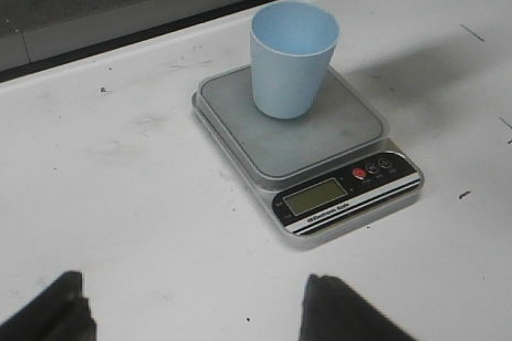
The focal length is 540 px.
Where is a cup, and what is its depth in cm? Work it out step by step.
Position in the image: (294, 34)
Edges: (266, 114), (303, 3)
Apparent size = sqrt((303 - 266)**2 + (114 - 3)**2) = 117 px
True size ~ 10.1 cm
Depth = focal length * true size / apparent size = 540 * 10.1 / 117 = 46.6 cm
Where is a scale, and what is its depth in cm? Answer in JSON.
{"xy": [326, 172], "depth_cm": 48.1}
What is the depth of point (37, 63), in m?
0.601
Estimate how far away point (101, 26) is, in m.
0.601
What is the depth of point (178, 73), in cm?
60.2
